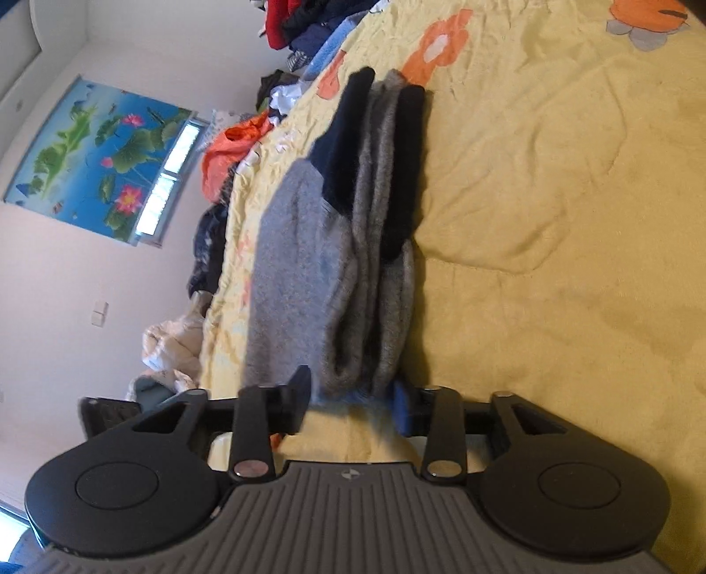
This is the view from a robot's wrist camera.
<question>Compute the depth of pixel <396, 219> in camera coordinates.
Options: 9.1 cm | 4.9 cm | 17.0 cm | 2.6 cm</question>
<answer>17.0 cm</answer>
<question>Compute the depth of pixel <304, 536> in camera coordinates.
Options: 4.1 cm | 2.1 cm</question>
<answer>4.1 cm</answer>
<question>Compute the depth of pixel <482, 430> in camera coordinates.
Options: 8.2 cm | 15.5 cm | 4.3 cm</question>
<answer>8.2 cm</answer>
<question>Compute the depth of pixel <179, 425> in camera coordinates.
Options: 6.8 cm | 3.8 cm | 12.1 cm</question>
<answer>6.8 cm</answer>
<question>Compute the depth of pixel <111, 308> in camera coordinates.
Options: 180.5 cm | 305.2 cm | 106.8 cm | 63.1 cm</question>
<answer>180.5 cm</answer>
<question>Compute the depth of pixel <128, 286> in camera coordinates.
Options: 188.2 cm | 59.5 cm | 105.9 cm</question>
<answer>188.2 cm</answer>
